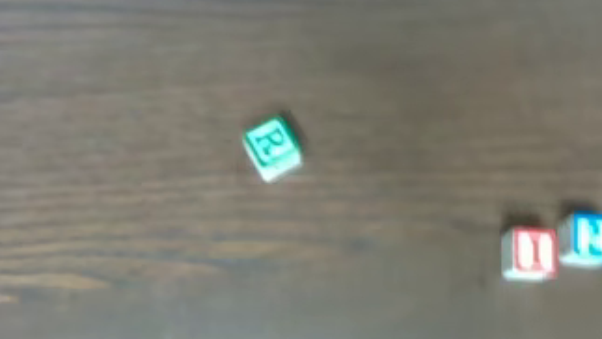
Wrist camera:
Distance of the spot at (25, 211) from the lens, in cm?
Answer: 44.6 cm
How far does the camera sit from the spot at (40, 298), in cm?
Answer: 42.7 cm
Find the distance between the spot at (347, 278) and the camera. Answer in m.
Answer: 0.424 m
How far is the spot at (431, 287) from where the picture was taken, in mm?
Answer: 420 mm
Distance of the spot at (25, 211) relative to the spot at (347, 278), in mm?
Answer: 228 mm
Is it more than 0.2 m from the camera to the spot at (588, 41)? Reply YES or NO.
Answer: YES
